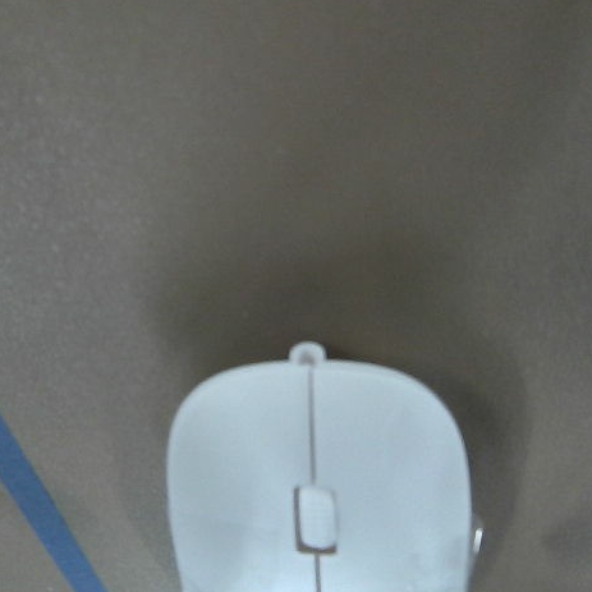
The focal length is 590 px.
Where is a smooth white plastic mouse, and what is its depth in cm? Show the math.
Pixel: (320, 471)
Edges: (168, 471), (468, 471)
Apparent size = 468 - 168 = 300 px
Physical size ~ 5.6 cm
Depth = focal length * physical size / apparent size = 590 * 5.6 / 300 = 11.0 cm
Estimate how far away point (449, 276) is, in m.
0.102
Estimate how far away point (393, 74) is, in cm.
8.3
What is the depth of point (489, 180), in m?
0.091
